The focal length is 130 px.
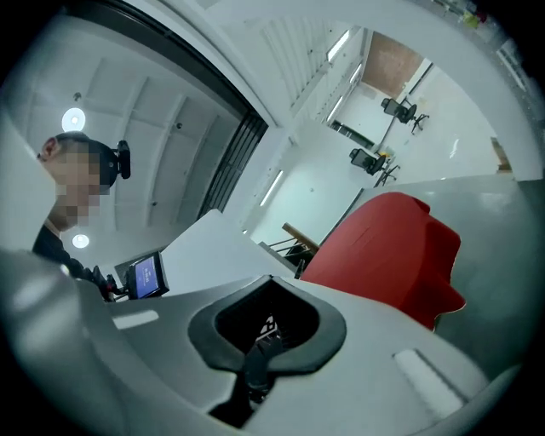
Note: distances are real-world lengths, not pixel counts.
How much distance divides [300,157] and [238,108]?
284.6 centimetres

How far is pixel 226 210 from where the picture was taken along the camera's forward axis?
3214 mm

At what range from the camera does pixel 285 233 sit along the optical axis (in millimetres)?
4058

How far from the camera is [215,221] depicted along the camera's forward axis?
1.537 meters

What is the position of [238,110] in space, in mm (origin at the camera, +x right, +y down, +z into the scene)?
(-1223, -3653, 3678)

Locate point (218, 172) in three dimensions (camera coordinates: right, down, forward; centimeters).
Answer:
(-145.8, -113.9, 319.4)

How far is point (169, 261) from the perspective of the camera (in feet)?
6.832

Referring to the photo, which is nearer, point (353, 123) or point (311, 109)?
point (311, 109)

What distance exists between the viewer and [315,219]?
146.27 inches

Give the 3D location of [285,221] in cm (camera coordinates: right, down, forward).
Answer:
(39.3, 21.0, 401.4)

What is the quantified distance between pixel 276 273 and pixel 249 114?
349.9cm

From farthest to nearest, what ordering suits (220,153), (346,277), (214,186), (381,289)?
(220,153) → (214,186) → (346,277) → (381,289)

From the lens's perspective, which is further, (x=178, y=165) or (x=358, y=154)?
(x=178, y=165)

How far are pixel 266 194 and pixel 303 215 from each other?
1271 millimetres

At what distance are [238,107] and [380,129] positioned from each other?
6.209 m

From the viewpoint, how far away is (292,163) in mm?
3660

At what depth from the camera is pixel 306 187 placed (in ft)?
12.048

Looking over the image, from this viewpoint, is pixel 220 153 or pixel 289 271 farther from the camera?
pixel 220 153

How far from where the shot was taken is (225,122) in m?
4.705

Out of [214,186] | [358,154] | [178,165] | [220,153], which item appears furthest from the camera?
[220,153]

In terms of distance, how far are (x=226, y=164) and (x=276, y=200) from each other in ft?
5.932

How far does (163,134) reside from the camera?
10.001ft

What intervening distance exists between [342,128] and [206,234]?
271.02 inches
